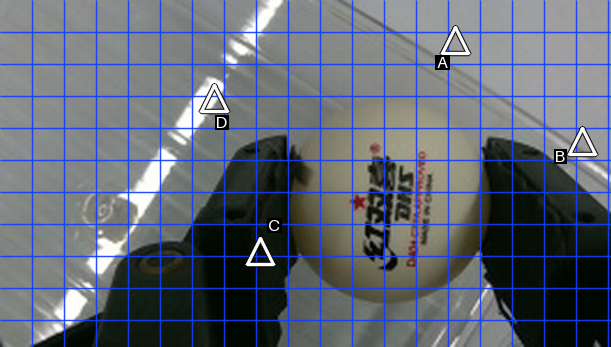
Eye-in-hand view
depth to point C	3.0in
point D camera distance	7.1in
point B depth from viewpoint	6.6in
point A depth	6.8in
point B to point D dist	5.1in
